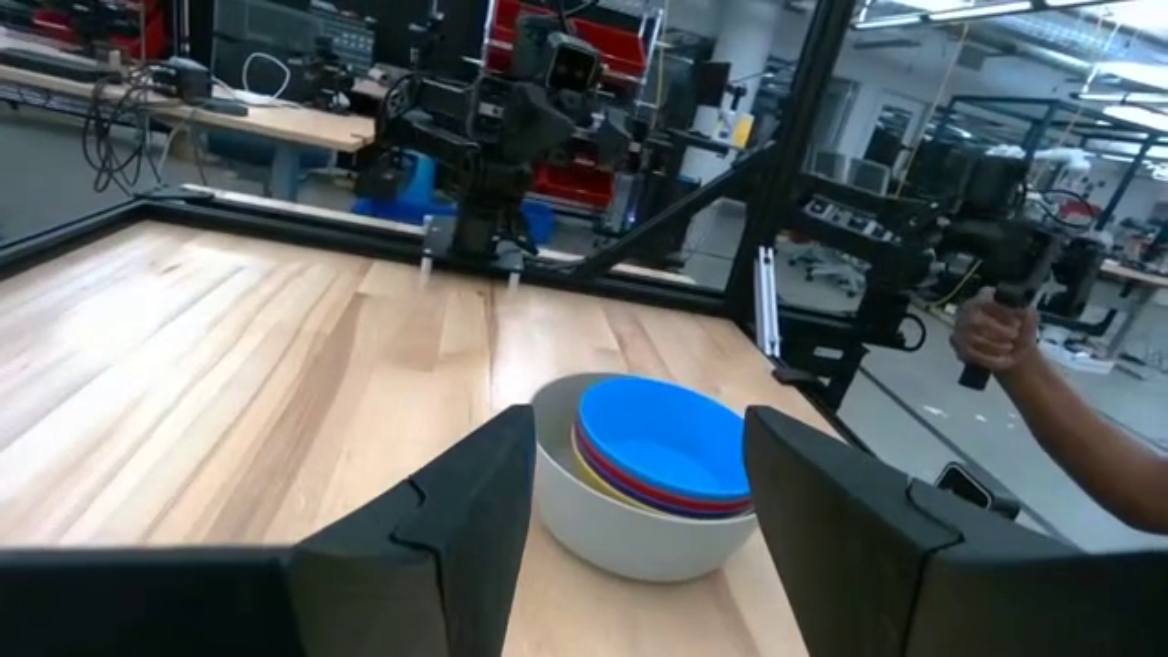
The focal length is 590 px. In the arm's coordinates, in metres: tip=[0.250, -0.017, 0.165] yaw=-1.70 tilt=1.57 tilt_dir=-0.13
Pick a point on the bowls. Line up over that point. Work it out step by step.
Bowls: at (645, 486)
Spot straight below the gripper: below the picture
Gap right in the picture ≈ 0.047 m
Gap up in the picture ≈ 0.174 m
Picture right, in the arm's axes = (cos(yaw), sin(yaw)) = (cos(-1.70), sin(-1.70)) = (-0.129, -0.992)
Picture up, in the arm's axes = (-sin(yaw), cos(yaw)) = (0.992, -0.129)
Move = gap right · picture right + gap up · picture up = 0.047 · (-0.129, -0.992) + 0.174 · (0.992, -0.129) = (0.167, -0.069) m
New position = tip + move = (0.250, -0.017) + (0.167, -0.069) = (0.417, -0.086) m
Distance to move = √(0.167² + (-0.069)²) = 0.181 m
Lined up before moving (within 0.02 m)? 0.181 ≥ 0.02, so no
